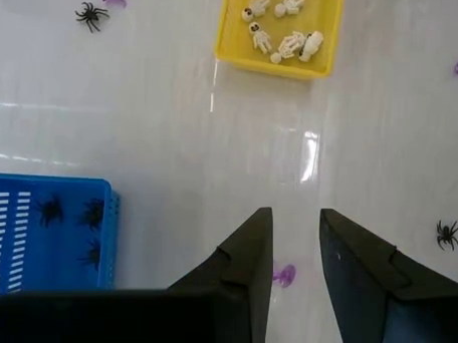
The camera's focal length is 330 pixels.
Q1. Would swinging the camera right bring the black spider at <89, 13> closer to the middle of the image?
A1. No

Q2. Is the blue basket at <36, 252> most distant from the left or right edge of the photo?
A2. Right

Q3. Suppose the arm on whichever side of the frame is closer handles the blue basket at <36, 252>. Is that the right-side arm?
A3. No

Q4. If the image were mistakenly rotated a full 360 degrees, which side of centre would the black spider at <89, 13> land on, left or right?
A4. Left

